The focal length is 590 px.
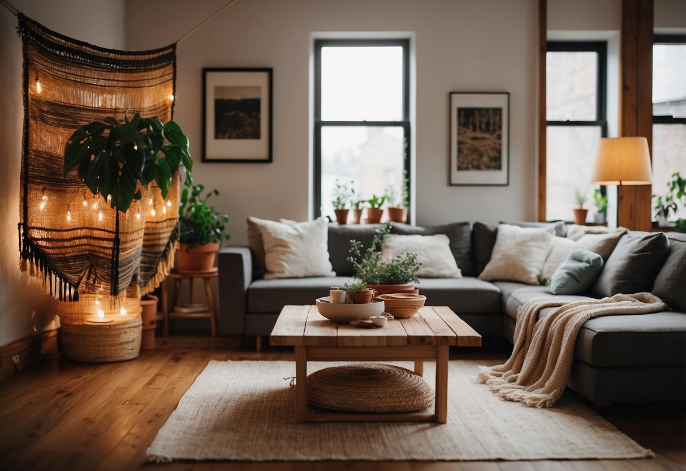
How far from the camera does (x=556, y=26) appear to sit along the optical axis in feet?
15.7

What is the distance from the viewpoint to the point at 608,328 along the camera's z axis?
2592mm

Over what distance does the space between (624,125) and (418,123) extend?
5.44ft

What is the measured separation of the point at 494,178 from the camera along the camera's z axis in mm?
4832

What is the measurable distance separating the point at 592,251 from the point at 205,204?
8.72 ft

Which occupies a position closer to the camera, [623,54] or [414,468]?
[414,468]

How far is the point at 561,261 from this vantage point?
3.95m

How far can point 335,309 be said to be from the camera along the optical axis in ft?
8.70

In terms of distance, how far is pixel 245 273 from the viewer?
387 cm

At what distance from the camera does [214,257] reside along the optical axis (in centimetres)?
452

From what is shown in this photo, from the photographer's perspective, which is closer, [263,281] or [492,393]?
[492,393]

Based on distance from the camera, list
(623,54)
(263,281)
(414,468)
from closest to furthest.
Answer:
(414,468)
(263,281)
(623,54)

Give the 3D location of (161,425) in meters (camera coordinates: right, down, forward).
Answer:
(-0.76, 0.80, 2.48)

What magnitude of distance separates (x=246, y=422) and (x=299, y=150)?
2.75 meters

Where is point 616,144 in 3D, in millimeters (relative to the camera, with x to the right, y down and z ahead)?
(1909, -637, 4148)

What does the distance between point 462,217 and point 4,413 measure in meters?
3.48

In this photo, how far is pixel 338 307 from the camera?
8.67 ft

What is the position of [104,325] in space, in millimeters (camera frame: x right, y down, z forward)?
(-1410, 531, 3521)

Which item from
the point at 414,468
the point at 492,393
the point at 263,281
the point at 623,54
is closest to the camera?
the point at 414,468

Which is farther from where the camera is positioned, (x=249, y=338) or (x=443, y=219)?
(x=443, y=219)

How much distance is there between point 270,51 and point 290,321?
2.82 m

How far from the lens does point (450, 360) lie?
3668 mm

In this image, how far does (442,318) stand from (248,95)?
2766 mm
